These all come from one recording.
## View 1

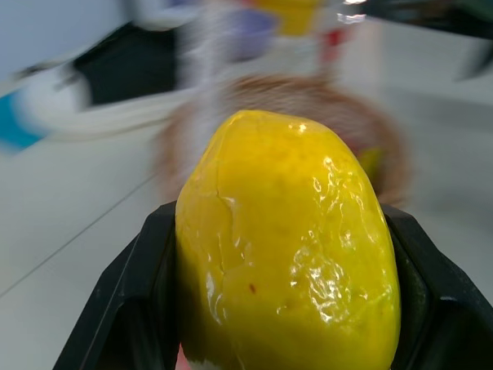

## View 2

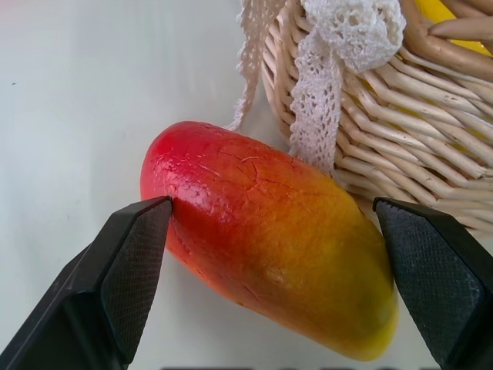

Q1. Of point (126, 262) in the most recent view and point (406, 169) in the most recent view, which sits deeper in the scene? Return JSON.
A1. {"value": "point (406, 169) in the most recent view"}

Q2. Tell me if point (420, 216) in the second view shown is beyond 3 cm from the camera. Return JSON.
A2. {"value": true}

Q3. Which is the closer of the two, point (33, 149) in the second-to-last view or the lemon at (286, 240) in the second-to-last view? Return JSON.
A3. {"value": "lemon at (286, 240) in the second-to-last view"}

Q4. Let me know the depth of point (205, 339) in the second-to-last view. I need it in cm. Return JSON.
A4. {"value_cm": 6.3}

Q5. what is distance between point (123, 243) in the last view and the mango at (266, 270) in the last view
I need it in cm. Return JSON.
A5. {"value_cm": 3.8}

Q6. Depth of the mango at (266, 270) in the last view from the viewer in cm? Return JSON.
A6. {"value_cm": 8.3}

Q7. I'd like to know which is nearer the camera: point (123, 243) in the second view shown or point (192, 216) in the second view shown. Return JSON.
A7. {"value": "point (123, 243) in the second view shown"}

